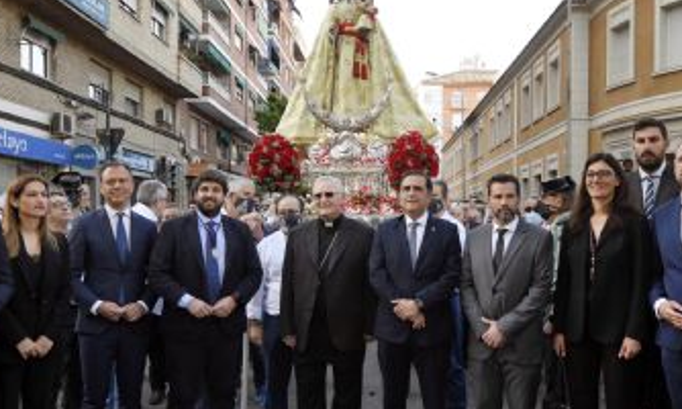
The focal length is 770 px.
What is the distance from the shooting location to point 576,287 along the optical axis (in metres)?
4.70

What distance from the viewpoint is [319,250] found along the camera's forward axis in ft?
18.8

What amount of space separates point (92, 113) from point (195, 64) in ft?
37.6

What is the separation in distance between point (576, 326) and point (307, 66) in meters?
7.46

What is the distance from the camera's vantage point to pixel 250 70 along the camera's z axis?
47183mm

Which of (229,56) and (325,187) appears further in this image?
(229,56)

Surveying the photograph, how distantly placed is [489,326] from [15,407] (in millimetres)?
2979

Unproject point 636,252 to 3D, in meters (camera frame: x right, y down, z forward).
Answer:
(1.78, 0.29, 4.55)

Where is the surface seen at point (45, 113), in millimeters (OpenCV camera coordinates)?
(-7517, -2293, 20562)

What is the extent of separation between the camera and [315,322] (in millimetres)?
5671

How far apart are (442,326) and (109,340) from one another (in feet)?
7.49

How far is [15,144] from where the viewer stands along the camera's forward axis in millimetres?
18428

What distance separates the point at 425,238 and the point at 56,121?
17558mm

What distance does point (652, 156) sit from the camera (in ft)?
17.0

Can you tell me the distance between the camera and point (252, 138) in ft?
158

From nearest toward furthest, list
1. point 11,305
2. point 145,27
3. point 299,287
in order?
1. point 11,305
2. point 299,287
3. point 145,27

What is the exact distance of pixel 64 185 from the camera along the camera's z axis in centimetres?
1852

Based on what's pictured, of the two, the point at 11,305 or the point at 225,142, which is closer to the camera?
the point at 11,305

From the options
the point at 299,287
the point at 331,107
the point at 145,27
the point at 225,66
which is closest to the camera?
the point at 299,287

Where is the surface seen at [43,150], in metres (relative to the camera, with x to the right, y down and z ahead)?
(-7.34, -1.31, 19.88)

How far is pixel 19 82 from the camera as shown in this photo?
19191 millimetres

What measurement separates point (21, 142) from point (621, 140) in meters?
16.6

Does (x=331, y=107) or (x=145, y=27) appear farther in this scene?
(x=145, y=27)
